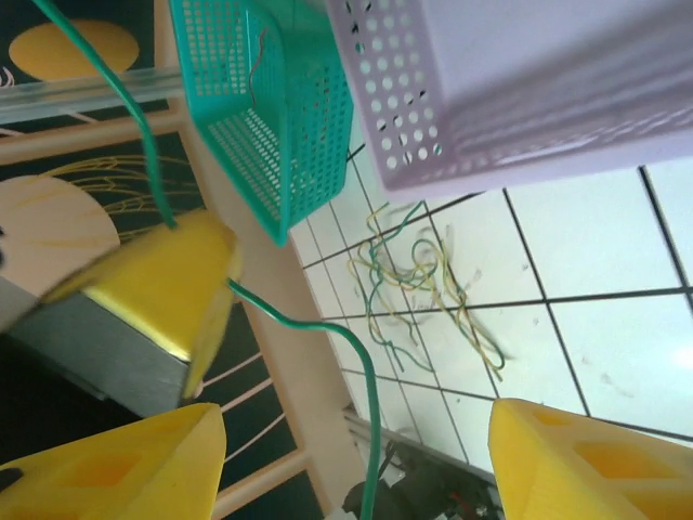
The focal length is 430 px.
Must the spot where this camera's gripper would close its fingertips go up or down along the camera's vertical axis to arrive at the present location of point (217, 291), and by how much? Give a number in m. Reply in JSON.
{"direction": "up", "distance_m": 0.026}

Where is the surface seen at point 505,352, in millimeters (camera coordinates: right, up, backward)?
(148, -82, -396)

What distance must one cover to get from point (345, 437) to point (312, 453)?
0.249 ft

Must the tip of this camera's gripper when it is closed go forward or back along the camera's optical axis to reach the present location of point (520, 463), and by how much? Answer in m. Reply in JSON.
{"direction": "back", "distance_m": 0.017}

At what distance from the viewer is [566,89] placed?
26.3cm

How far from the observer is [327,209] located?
61.7 cm

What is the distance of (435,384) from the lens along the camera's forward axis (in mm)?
523

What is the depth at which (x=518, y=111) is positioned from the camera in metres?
0.297

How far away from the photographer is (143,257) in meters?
0.122

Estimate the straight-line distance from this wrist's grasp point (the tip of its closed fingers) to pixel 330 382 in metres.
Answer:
0.805

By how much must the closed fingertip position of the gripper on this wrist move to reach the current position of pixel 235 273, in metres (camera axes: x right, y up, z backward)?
(-0.039, 0.031, -0.051)

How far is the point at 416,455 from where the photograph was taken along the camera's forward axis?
61.5cm

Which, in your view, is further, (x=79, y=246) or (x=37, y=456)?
(x=79, y=246)

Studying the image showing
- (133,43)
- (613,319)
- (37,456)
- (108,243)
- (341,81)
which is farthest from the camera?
(108,243)

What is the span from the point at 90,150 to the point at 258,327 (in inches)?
17.32

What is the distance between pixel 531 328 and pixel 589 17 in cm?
22.8

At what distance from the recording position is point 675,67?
213 mm

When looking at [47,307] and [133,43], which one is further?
[133,43]

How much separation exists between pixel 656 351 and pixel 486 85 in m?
0.214

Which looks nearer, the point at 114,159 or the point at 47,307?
the point at 47,307

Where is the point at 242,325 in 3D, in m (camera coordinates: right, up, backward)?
(-0.199, -0.116, -0.816)

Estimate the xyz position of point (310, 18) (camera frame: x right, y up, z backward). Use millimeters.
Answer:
(-35, 242, -419)

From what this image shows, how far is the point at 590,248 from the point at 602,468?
0.827 ft

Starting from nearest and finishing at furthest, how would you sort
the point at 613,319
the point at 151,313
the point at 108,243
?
the point at 151,313
the point at 613,319
the point at 108,243

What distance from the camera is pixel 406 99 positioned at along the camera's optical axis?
337 millimetres

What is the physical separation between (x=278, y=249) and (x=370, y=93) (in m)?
0.556

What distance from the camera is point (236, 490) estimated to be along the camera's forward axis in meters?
0.771
